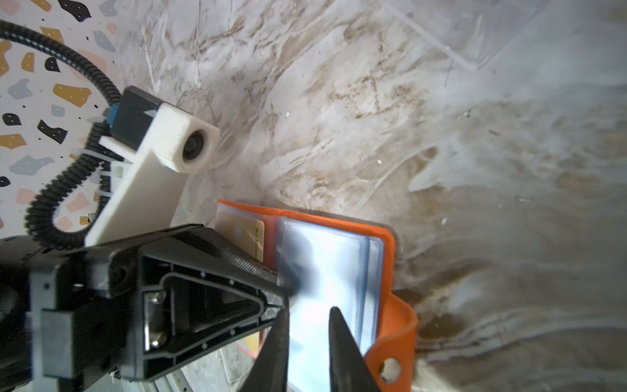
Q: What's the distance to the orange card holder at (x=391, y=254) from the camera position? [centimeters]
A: 11.1 centimeters.
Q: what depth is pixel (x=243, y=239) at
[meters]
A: 0.160 meters.
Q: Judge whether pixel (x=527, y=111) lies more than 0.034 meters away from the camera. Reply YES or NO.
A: YES.
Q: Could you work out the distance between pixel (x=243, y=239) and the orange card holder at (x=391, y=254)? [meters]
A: 0.102 meters.
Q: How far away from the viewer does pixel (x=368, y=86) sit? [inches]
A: 4.8 inches.
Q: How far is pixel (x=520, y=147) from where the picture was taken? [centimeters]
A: 8.5 centimeters.
